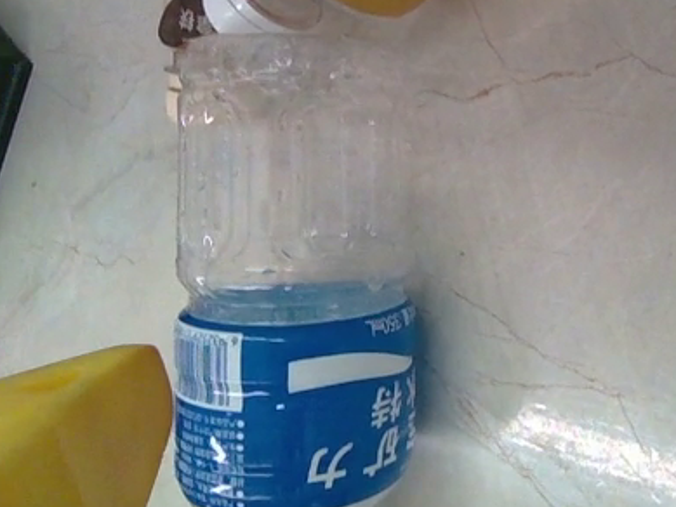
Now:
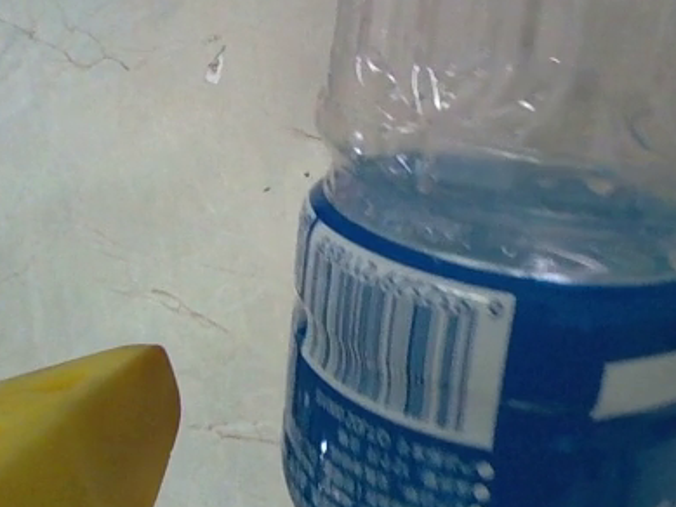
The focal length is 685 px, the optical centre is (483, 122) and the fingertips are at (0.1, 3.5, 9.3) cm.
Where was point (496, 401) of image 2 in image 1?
[240, 387]
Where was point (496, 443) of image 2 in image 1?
[243, 408]
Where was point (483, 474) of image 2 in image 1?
[240, 426]
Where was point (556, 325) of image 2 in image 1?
[263, 345]
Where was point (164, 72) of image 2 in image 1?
[154, 262]
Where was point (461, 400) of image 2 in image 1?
[226, 389]
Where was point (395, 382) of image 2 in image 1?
[201, 387]
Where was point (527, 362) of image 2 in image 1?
[251, 365]
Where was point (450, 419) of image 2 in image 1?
[224, 400]
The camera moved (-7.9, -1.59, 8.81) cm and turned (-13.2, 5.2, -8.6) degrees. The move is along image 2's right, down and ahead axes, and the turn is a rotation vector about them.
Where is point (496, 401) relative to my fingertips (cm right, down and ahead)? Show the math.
In image 1: (240, 387)
Lens distortion: small
With the camera's turn undone = (240, 387) rotated by (13.2, -5.2, 8.6) degrees = (158, 182)
Parallax in x = 158 - 496 = -338 px
Pixels from centre = 158 - 483 = -325 px
Depth = (focal length × move right - pixels from centre × move ahead) / parallax = (685 × (-7.9) - (-325) × 8.81) / (-338) = (-5411.5 - (-2863.25)) / (-338) = -2548.25 / (-338) = 7.5 cm
Right of the camera = (x - centre x) × depth / focal length = (496 - 483) × 7.5 / 685 = 0.1 cm
Down from the camera = (y - centre y) × depth / focal length = (401 - 122) × 7.5 / 685 = 3.1 cm
From the fingertips = (right, down, depth) - fingertips = (0.1, 3.1, 7.5) - (0.1, 3.5, 9.3) = (0.0, -0.4, -1.8) cm
Between the fingers? maybe
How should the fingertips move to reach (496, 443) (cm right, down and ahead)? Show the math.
In image 1: (243, 408)
Lens distortion: small
With the camera's turn undone = (243, 408) rotated by (13.2, -5.2, 8.6) degrees = (160, 202)
Parallax in x = 160 - 496 = -336 px
Pixels from centre = 160 - 483 = -323 px
Depth = (focal length × move right - pixels from centre × move ahead) / parallax = (685 × (-7.9) - (-323) × 8.81) / (-336) = (-5411.5 - (-2845.63)) / (-336) = -2565.87 / (-336) = 7.6 cm
Right of the camera = (x - centre x) × depth / focal length = (496 - 483) × 7.6 / 685 = 0.1 cm
Down from the camera = (y - centre y) × depth / focal length = (443 - 122) × 7.6 / 685 = 3.6 cm
From the fingertips = (right, down, depth) - fingertips = (0.1, 3.6, 7.6) - (0.1, 3.5, 9.3) = (0.0, 0.1, -1.7) cm
Between the fingers? yes
